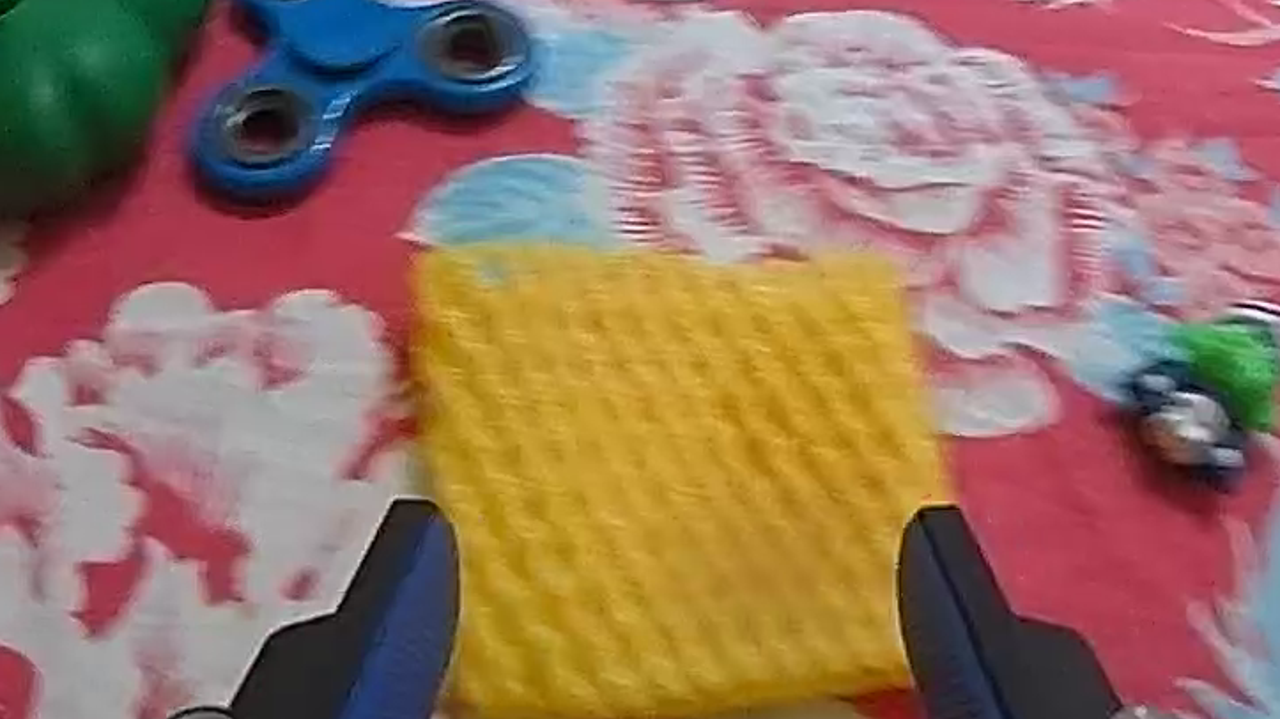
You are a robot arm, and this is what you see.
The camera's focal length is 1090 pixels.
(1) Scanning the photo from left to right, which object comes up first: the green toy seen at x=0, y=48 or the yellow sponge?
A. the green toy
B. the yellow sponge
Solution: A.
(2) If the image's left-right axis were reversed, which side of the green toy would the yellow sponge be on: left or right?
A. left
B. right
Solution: A.
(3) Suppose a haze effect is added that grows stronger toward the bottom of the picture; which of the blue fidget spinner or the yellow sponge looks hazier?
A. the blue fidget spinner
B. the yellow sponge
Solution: B.
